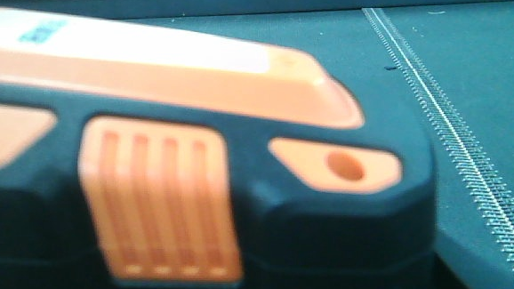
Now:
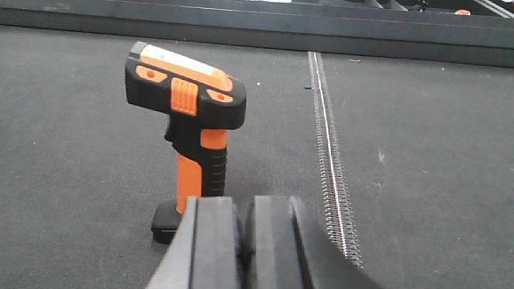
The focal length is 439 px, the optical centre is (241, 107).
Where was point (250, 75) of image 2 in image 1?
hidden
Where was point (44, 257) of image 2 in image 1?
out of view
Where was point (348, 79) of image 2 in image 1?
[443, 44]
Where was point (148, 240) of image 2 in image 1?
out of view
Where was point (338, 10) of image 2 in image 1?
out of view
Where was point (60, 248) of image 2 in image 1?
out of view
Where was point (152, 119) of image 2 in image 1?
hidden
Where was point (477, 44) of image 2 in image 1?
out of view
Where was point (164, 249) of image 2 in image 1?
out of view
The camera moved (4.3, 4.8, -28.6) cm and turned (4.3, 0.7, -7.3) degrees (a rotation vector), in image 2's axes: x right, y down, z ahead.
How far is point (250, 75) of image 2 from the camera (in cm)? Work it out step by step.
In image 1: hidden, so can't triangulate
Estimated depth ≈ 83.2 cm
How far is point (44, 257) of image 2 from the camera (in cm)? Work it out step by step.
In image 1: out of view, so can't triangulate
Estimated depth ≈ 39.8 cm
